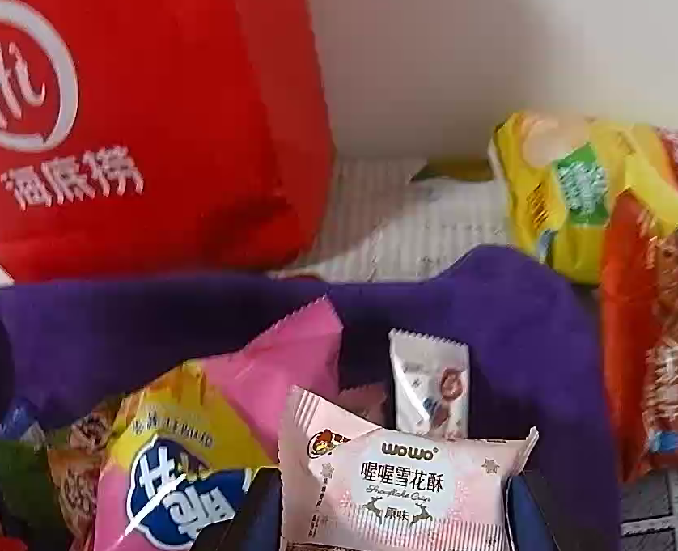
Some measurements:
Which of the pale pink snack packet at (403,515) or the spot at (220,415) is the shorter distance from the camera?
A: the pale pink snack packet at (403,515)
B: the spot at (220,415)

A

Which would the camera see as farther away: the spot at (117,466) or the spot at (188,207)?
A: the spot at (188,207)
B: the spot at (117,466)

A

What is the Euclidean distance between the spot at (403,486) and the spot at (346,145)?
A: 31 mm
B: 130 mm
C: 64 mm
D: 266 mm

D

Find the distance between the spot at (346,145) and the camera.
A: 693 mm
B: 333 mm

B

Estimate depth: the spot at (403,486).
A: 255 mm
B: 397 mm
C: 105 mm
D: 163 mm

C

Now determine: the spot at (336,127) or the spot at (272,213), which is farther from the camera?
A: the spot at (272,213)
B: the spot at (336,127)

B

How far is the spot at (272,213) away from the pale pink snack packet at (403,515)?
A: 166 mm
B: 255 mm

A

